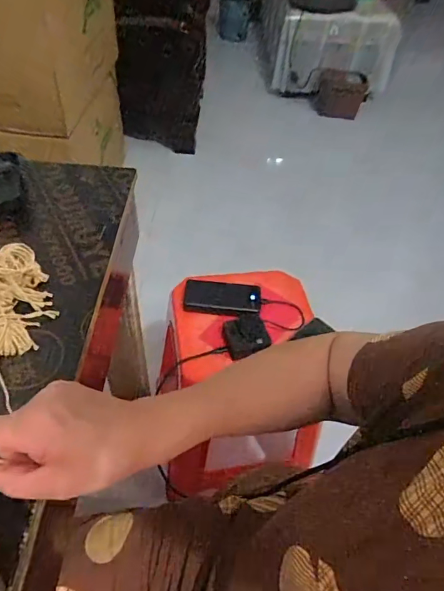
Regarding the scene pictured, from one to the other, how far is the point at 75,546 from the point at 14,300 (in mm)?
292

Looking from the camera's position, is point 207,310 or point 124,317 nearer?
point 124,317

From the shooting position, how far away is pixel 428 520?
236mm

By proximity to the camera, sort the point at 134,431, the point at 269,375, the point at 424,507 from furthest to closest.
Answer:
the point at 269,375, the point at 134,431, the point at 424,507

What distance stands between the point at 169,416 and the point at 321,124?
274.0 cm

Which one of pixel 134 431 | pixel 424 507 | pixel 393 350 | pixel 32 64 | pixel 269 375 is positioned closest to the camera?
pixel 424 507

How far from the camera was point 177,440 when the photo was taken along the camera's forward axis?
32.4cm

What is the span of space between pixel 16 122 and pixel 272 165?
1.687 meters

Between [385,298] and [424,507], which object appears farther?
[385,298]

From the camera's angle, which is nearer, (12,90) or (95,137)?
(12,90)

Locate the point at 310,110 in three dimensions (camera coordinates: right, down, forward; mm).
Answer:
(530, -1110, 2580)

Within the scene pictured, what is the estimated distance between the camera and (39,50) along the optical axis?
3.960 feet

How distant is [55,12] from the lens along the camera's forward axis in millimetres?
1138

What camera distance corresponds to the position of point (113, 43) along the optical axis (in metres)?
1.513

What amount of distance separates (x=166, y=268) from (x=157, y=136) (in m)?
0.829

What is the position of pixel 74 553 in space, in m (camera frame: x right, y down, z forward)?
(-0.167, 0.291, 0.486)

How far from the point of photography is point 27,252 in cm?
45.8

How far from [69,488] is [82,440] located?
0.033 m

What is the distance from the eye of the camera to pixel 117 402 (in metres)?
0.320

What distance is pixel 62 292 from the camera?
44.7 centimetres

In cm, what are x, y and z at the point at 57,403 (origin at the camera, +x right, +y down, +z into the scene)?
(-10.9, 7.2, 28.5)

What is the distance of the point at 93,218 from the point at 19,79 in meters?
0.995

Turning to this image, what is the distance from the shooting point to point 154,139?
2.306 metres
